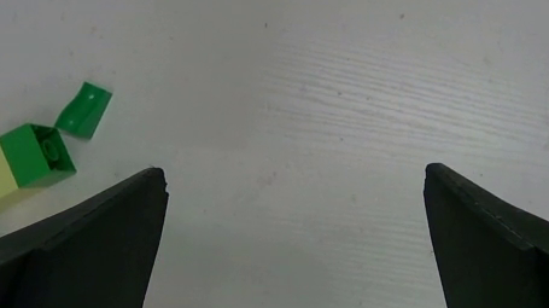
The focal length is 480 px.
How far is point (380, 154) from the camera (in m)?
0.298
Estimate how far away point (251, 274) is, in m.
0.288
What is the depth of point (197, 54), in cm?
30.4
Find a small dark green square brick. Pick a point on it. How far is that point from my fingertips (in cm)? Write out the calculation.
Where the fingertips would meet: at (294, 176), depth: about 14.9 cm
Small dark green square brick: at (36, 154), depth: about 26.4 cm
Ahead = object depth - fingertip depth = 26.4 - 14.9 = 11.5 cm
Right of the fingertips: about -14.8 cm
Down from the fingertips: about 0.3 cm
Straight-line distance = sqrt(ahead^2 + right^2 + down^2) = sqrt(11.5^2 + (-14.8)^2 + 0.3^2) = 18.7 cm
